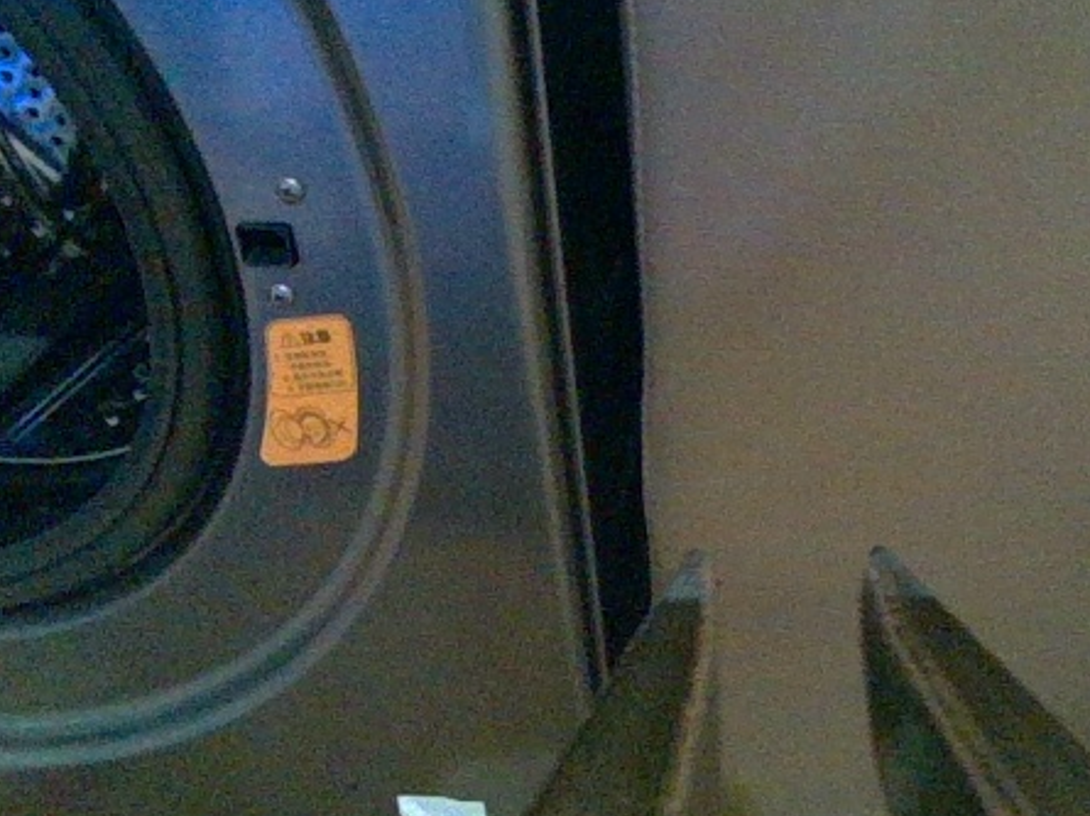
Let's figure out how wide the small orange sticker is. -> About 3.5 cm
So how far away from us is the small orange sticker in this picture? -> About 34.6 cm
